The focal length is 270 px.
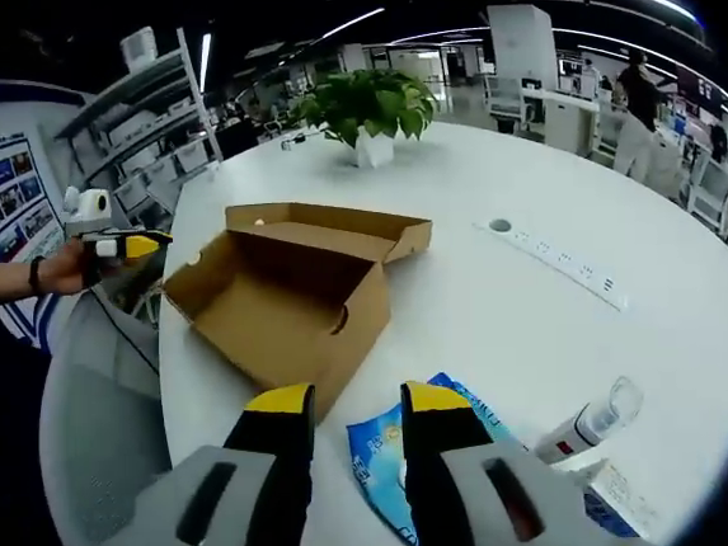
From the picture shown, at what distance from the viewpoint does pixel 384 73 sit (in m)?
0.551

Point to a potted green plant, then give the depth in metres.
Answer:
(367,107), 0.569 metres

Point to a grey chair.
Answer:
(94, 414)

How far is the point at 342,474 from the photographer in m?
0.194

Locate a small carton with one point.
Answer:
(610, 493)

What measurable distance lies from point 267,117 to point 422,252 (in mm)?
6104

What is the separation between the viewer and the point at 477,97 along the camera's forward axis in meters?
4.016

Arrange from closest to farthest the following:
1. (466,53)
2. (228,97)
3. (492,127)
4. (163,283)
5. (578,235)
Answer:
(163,283) < (578,235) < (492,127) < (466,53) < (228,97)

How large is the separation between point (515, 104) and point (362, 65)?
14.072 feet

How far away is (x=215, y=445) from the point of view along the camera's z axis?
221mm

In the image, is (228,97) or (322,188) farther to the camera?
(228,97)

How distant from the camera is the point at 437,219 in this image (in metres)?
0.470

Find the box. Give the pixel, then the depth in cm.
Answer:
(286,305), 36.8 cm

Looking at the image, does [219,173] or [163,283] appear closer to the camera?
[163,283]

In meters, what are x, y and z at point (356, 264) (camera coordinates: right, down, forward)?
(-0.008, -0.009, 0.288)

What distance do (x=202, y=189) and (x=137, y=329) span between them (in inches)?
37.09

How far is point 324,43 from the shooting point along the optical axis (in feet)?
14.328

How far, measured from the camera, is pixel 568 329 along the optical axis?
0.817 feet

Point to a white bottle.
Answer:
[591, 423]

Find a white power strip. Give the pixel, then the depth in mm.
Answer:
(562, 262), 327 mm

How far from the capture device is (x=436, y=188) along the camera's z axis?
563 millimetres

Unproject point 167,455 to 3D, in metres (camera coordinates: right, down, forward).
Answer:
(-0.261, 0.248, 0.221)

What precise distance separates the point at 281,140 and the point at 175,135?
1.639 meters
